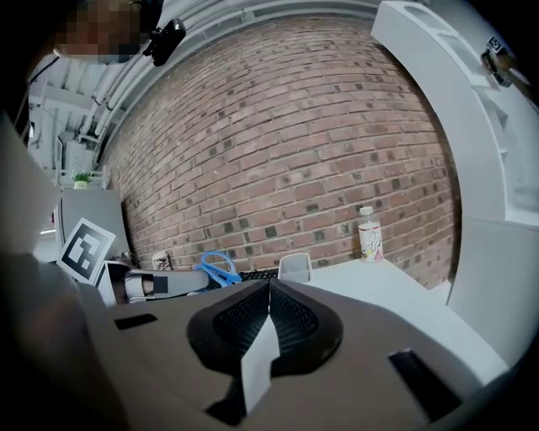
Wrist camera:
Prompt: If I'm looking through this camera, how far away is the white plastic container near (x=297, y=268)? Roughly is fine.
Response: Relative to the camera, the white plastic container near (x=297, y=268) sits at a depth of 16 inches.

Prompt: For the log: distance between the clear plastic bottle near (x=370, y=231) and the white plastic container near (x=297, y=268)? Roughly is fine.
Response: The distance from the clear plastic bottle near (x=370, y=231) to the white plastic container near (x=297, y=268) is 10 inches.

